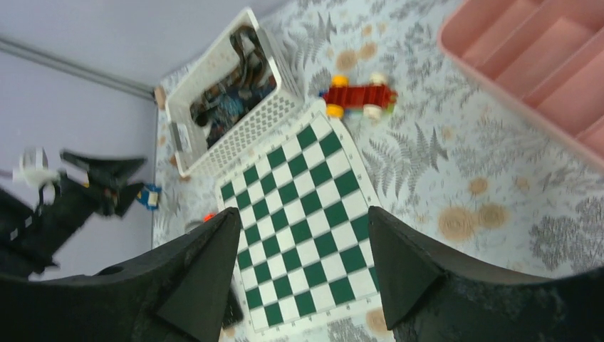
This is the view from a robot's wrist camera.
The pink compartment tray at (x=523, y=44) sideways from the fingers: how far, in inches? Right: 10.1 inches.
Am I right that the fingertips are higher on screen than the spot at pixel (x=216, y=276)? Yes.
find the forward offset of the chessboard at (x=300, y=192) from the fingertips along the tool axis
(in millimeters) About 243 millimeters.
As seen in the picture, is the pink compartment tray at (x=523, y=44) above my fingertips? Yes.
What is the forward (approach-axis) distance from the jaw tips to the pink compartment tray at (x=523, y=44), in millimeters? About 265 millimeters.
